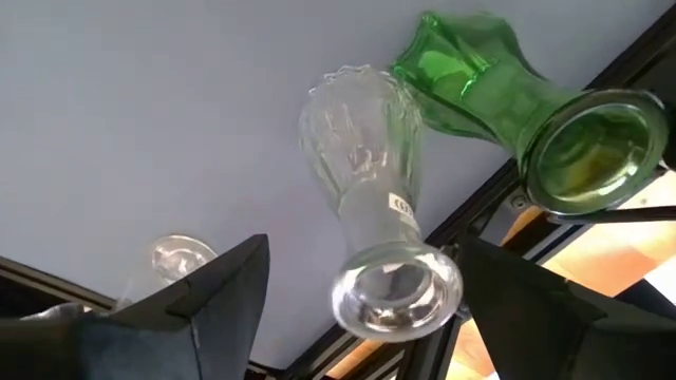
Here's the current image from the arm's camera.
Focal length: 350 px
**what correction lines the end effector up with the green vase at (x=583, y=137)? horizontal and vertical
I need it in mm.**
right: 57, up: 36

